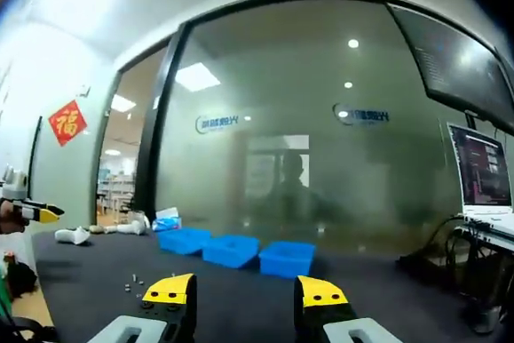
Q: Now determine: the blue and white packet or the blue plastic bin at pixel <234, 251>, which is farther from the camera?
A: blue and white packet
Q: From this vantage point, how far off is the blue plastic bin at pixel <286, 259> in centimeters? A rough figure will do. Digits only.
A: 39
